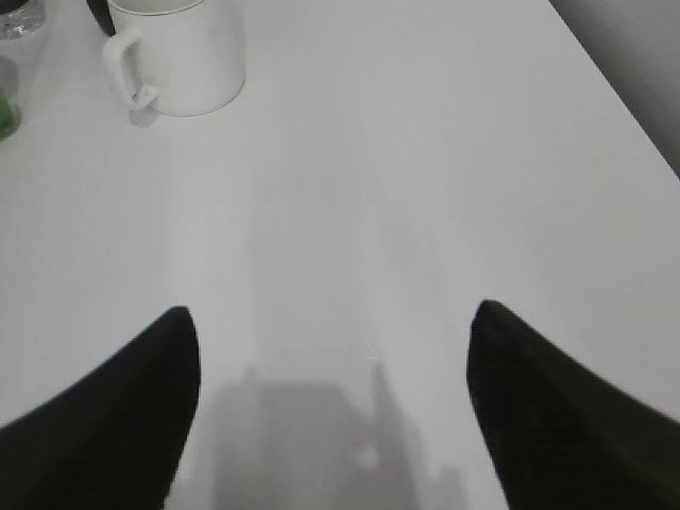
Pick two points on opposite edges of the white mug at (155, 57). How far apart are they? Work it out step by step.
Actual span ≈ 10.7 cm
Edge pixels: (103, 57), (243, 57)
Span in pixels = 243 − 103 = 140 px
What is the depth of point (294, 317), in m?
0.299
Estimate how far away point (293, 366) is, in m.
0.283
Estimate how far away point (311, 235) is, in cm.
33.2
